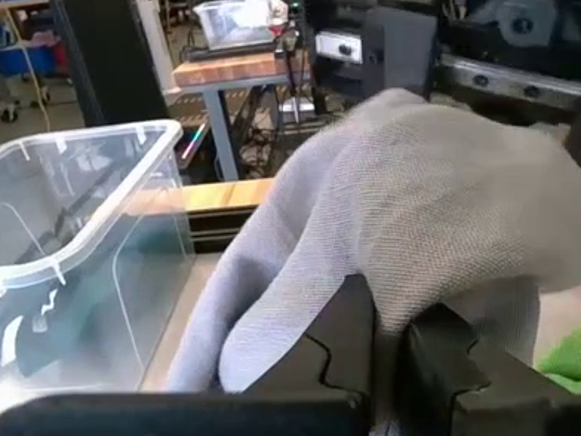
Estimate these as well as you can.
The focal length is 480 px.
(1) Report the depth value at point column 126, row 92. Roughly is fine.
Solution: approx. 327 cm
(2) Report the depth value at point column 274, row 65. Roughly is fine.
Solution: approx. 153 cm
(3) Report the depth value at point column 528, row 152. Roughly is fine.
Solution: approx. 10 cm
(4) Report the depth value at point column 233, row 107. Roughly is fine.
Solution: approx. 175 cm
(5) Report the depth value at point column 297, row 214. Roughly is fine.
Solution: approx. 13 cm
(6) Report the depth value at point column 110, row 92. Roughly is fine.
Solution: approx. 318 cm
